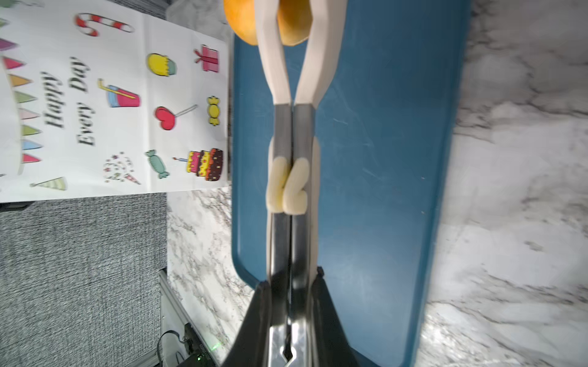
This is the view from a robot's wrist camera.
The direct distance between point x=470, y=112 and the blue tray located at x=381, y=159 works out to 6.6 centimeters.
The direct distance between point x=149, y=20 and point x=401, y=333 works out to 39.5 centimeters.
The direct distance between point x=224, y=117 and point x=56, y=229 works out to 53.3 centimeters.
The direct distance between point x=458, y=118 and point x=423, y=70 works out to 4.3 centimeters.
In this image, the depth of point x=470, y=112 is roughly 14.6 centimeters.
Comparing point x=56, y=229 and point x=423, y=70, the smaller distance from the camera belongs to point x=423, y=70.
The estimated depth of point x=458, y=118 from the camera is 15.0 centimeters.
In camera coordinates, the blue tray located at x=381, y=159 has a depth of 18.4 centimeters.
